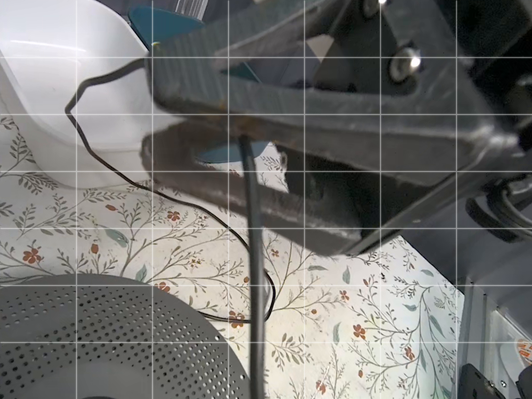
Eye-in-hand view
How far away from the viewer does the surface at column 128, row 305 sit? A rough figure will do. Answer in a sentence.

The surface at column 128, row 305 appears at a camera distance of 214mm.

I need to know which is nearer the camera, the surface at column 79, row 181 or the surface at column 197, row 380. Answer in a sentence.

For the surface at column 79, row 181 versus the surface at column 197, row 380, closer to the camera is the surface at column 197, row 380.

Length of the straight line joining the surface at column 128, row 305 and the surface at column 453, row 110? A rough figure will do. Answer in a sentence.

The distance from the surface at column 128, row 305 to the surface at column 453, row 110 is 203mm.

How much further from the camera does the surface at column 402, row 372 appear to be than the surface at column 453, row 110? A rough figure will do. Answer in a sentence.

Measured from the camera, the surface at column 402, row 372 sits behind the surface at column 453, row 110 by 302mm.

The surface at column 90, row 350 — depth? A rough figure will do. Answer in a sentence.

From the lens, the surface at column 90, row 350 is about 184mm away.

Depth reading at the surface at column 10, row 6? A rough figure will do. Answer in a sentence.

The surface at column 10, row 6 appears at a camera distance of 393mm.

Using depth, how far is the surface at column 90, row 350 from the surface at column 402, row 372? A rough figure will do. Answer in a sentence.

The surface at column 90, row 350 and the surface at column 402, row 372 sit about 349mm from each other.

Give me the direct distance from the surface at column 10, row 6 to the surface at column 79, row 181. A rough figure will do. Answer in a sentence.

The distance of the surface at column 10, row 6 from the surface at column 79, row 181 is about 218mm.

